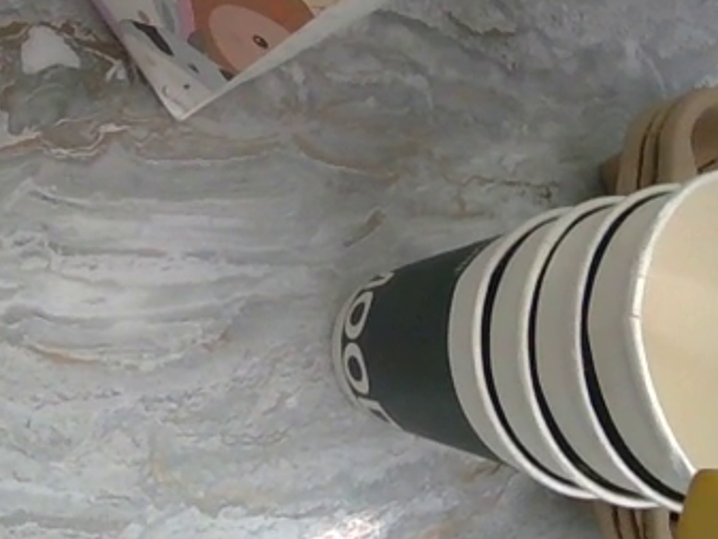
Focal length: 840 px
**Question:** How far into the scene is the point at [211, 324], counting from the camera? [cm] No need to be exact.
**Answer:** 32 centimeters

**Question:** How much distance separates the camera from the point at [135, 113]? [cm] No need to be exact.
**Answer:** 31 centimeters

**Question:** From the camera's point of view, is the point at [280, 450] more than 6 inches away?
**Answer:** yes

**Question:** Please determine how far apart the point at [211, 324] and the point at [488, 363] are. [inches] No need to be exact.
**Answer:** 5 inches

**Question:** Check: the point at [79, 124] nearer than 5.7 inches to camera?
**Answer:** no

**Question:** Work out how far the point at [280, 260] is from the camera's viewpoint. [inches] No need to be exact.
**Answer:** 13 inches

